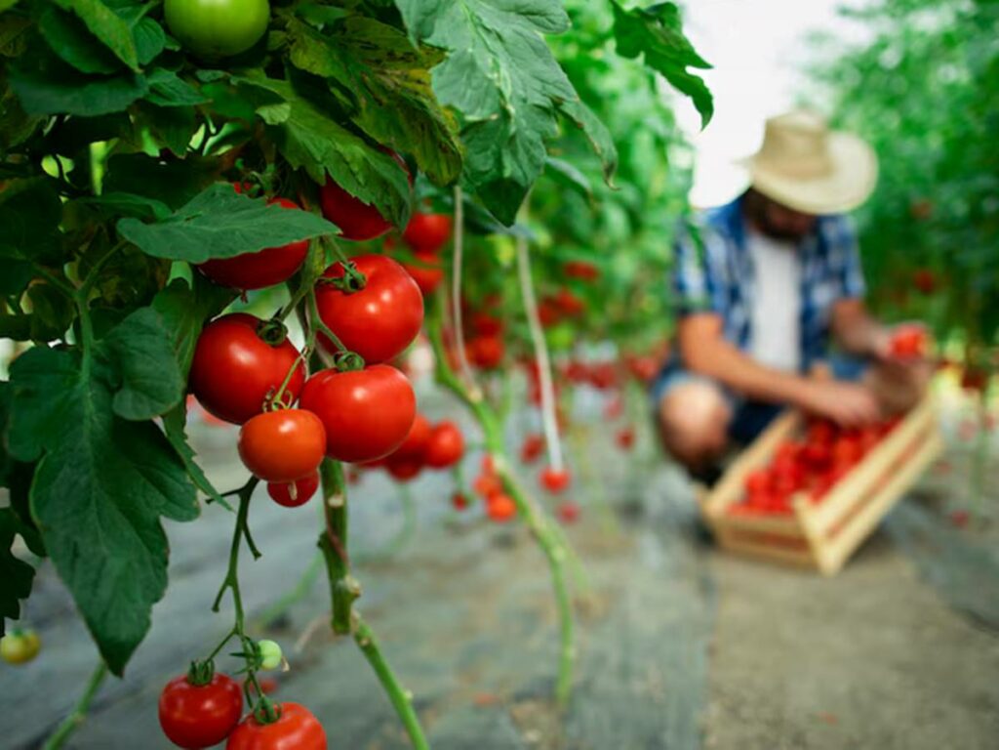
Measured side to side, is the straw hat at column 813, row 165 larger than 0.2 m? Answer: yes
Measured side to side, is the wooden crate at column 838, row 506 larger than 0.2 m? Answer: yes
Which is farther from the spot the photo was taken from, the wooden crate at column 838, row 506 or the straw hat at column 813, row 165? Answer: straw hat
